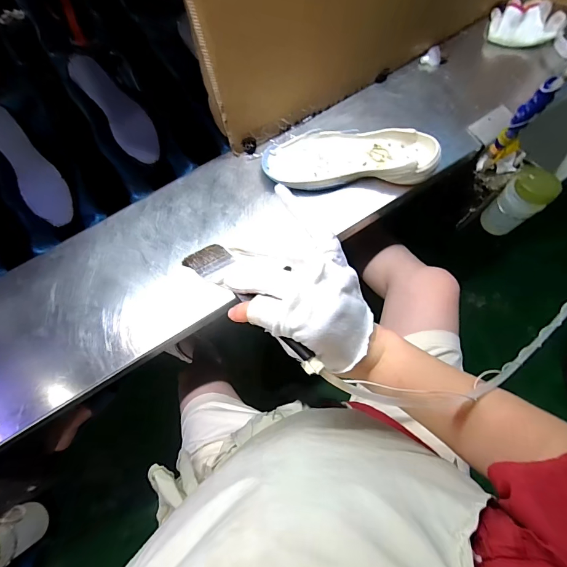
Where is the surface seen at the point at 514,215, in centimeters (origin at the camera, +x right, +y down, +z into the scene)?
(44.0, -12.9, 66.4)

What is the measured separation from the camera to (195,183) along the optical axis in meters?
0.60

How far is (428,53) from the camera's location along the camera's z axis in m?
0.67

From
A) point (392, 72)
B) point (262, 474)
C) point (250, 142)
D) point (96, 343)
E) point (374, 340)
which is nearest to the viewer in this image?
point (262, 474)

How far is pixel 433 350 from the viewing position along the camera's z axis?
1.798 feet

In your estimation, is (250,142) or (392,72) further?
(392,72)

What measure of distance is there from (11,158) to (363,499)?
2.462 feet

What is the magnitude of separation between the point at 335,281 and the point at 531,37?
2.488ft

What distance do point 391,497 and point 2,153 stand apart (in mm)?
785

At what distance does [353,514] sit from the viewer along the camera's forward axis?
0.594ft

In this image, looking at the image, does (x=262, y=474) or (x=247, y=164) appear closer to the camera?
(x=262, y=474)

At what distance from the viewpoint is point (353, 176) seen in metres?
0.57

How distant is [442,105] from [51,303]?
0.76m

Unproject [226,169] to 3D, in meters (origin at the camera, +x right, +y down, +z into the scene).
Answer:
(-0.102, -0.202, 0.615)

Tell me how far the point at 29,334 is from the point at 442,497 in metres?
0.61

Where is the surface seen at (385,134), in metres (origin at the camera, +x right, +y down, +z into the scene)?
(0.174, -0.252, 0.590)

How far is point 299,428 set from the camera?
29.6 cm

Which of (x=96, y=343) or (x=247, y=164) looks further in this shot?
(x=247, y=164)

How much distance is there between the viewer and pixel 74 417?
1.01 meters

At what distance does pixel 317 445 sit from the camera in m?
0.26

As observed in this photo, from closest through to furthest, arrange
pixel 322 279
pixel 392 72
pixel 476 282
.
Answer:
pixel 322 279
pixel 392 72
pixel 476 282

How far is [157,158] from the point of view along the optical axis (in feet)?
2.25

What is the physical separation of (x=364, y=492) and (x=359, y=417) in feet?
0.50
